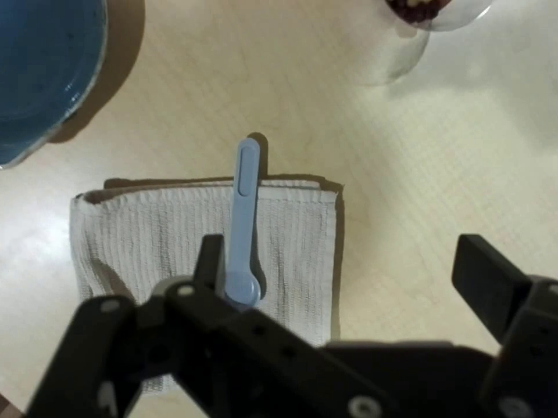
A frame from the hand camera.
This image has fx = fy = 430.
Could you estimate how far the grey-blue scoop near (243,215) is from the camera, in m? 0.348
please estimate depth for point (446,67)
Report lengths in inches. 13.9
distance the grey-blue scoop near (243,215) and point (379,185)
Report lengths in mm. 120
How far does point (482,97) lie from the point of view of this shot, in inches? 14.2
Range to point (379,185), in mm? 372
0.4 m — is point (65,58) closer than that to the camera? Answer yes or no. Yes.
